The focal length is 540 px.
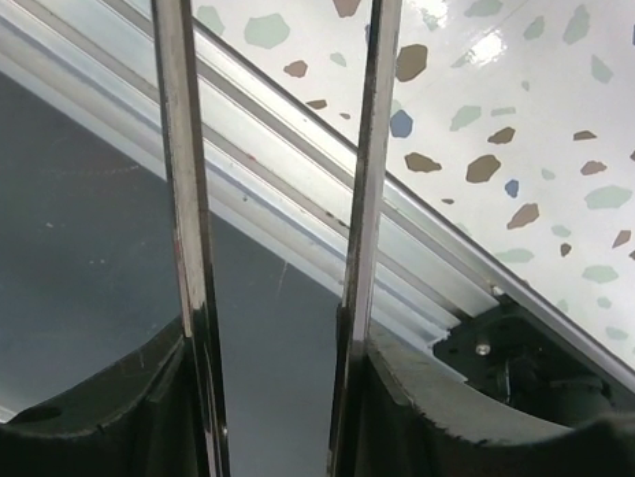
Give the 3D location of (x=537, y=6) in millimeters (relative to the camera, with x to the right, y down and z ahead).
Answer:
(89, -94, 225)

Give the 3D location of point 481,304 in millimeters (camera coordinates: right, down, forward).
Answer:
(105, 43, 355)

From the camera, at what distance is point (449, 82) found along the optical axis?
0.828 feet

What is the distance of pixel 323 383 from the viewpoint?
433 mm

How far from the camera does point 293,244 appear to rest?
330 mm

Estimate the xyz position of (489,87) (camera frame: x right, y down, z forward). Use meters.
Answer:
(0.078, -0.069, 0.252)

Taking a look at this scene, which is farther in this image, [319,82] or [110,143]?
[110,143]

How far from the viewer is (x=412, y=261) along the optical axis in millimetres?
334

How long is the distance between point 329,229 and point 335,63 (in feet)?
0.338

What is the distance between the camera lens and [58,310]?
1.342ft

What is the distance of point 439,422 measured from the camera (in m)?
0.068

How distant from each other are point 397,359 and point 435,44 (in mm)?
180

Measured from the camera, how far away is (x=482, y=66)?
245 mm

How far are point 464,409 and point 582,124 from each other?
0.731 feet

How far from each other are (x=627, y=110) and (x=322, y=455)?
404 mm

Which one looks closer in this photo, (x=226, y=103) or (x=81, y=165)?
(x=226, y=103)

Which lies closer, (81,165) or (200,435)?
(200,435)

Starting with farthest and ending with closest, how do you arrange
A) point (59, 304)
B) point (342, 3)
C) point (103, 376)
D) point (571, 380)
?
1. point (59, 304)
2. point (571, 380)
3. point (342, 3)
4. point (103, 376)

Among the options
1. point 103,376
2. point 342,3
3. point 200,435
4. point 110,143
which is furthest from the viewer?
point 110,143

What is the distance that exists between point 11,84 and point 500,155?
0.255m

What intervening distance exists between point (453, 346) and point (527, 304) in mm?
56

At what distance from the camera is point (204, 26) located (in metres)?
0.246

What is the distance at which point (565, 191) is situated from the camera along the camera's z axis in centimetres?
28.7
